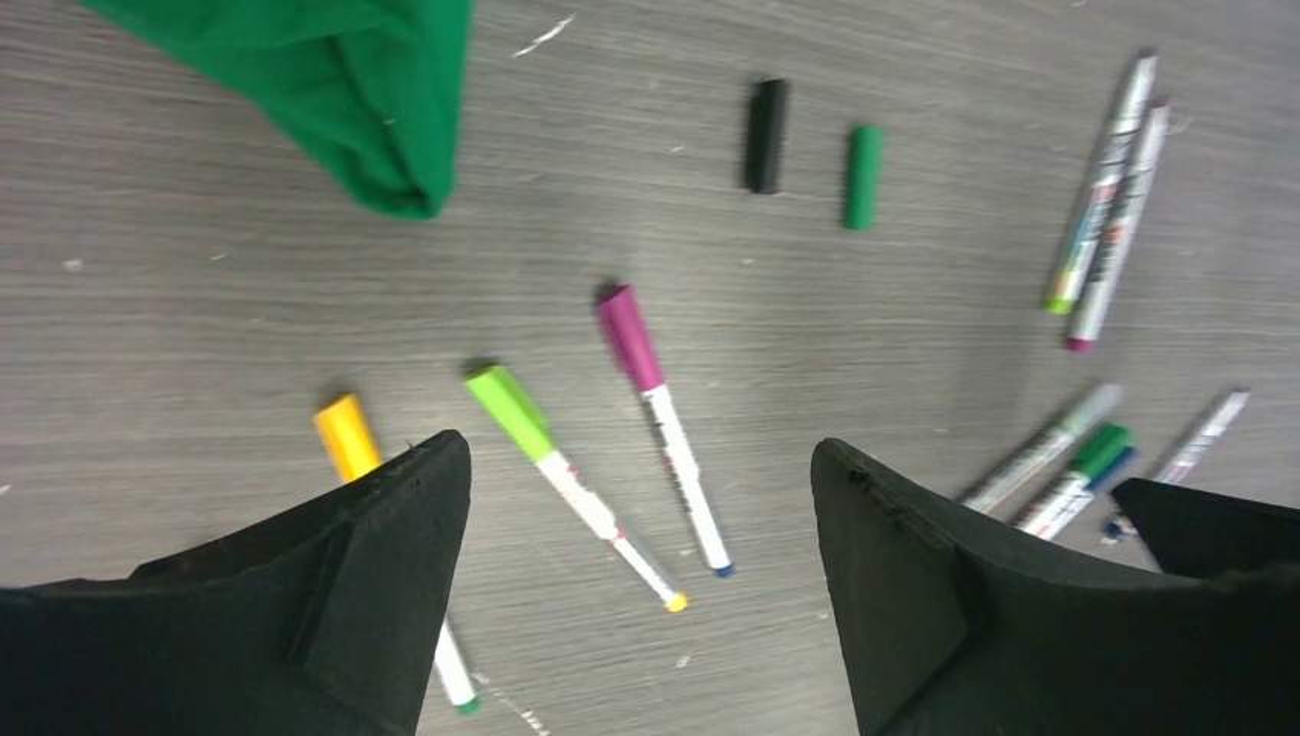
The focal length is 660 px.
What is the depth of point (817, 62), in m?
0.265
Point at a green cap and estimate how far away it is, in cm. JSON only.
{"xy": [498, 391], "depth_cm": 23.8}
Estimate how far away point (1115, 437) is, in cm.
38.1
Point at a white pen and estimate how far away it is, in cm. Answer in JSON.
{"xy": [1076, 422], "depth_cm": 36.7}
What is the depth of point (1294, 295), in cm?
42.7
